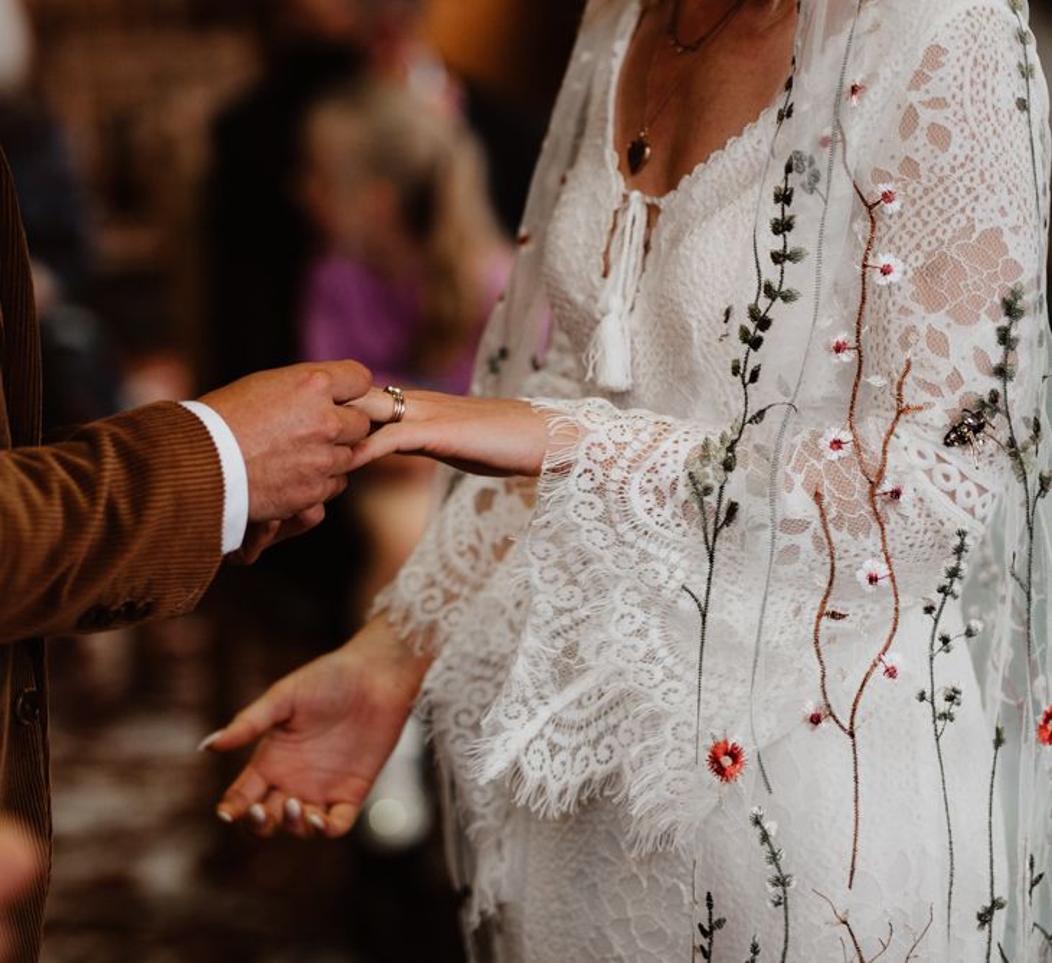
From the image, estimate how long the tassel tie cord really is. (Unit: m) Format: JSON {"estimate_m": 0.13}
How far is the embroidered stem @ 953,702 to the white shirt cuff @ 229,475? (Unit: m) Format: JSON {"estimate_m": 0.46}
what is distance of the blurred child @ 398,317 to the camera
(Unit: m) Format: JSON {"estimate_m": 2.72}
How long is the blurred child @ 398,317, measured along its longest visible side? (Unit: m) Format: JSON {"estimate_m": 0.93}
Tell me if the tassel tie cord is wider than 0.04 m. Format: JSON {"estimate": false}
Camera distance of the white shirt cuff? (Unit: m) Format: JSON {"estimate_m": 1.27}
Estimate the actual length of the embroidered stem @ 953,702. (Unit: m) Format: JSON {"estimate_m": 0.24}
